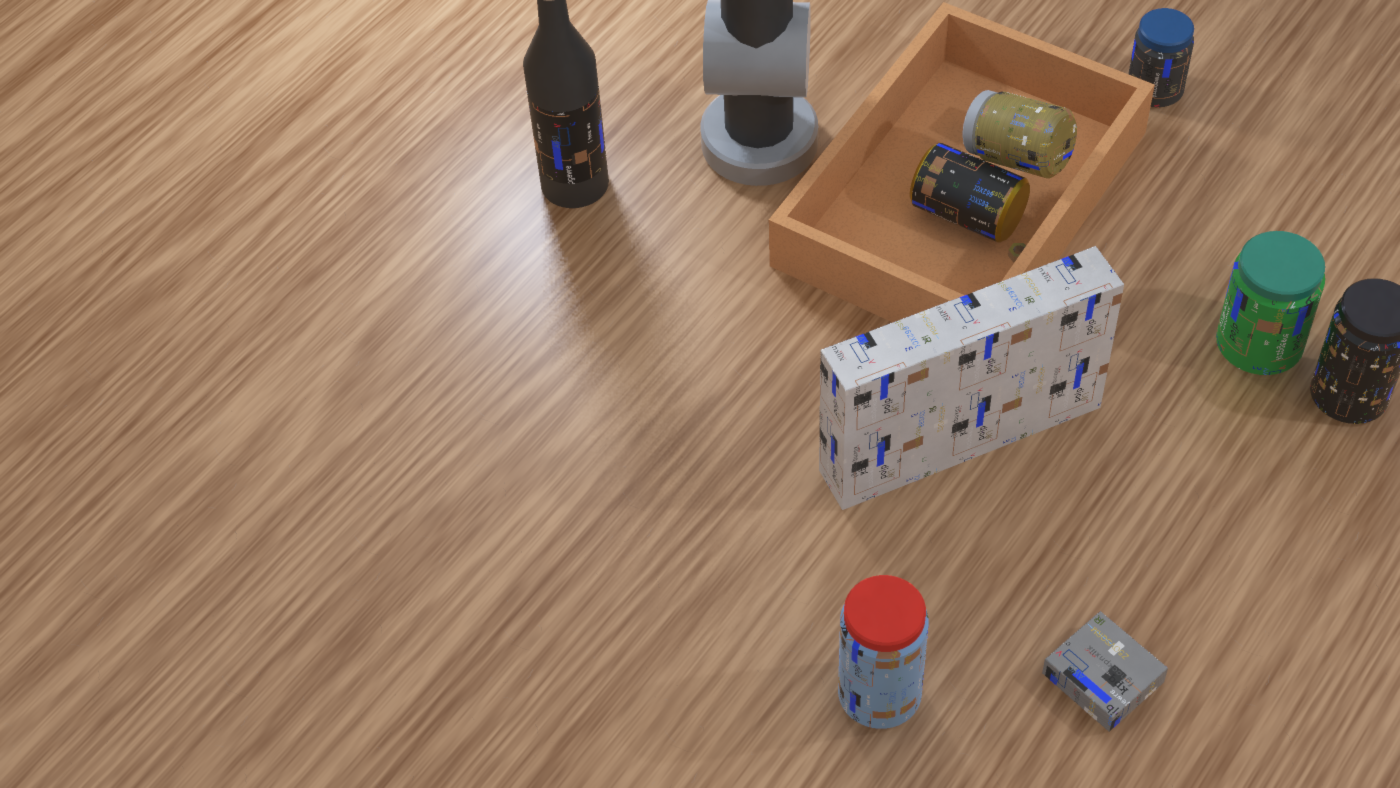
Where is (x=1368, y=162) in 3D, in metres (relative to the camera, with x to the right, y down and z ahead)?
(0.734, -0.254, 2.296)

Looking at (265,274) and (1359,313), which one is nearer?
(1359,313)

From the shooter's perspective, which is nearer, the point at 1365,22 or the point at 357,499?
the point at 357,499

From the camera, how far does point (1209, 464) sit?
2.06 m

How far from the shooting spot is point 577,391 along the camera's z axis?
215.0 cm

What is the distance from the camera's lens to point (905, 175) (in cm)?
230.7

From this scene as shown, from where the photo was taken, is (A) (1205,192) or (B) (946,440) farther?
(A) (1205,192)

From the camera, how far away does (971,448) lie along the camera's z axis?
206.4cm

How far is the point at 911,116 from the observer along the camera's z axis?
2.36 m

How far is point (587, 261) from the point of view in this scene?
7.395 ft

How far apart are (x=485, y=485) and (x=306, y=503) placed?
0.18m

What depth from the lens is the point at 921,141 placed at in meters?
2.34

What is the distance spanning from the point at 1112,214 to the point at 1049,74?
0.607 ft

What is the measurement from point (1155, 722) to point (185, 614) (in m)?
0.92

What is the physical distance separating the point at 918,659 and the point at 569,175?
718mm

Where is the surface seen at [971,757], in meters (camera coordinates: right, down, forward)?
(0.245, 0.328, 1.885)

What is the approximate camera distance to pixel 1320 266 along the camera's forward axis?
6.693ft
